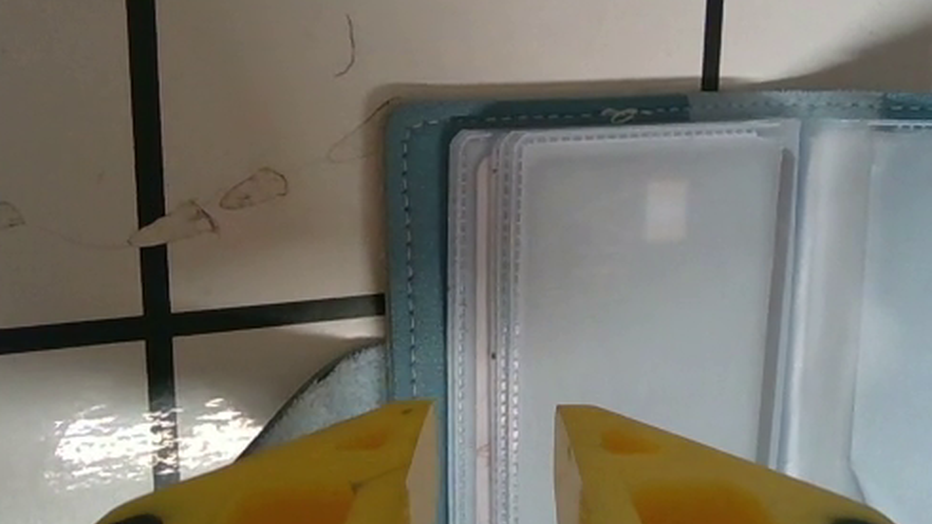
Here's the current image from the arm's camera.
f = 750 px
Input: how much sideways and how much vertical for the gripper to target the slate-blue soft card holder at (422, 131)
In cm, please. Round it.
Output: 1 left, 2 up
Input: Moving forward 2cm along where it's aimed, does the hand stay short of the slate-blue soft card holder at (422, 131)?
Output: yes
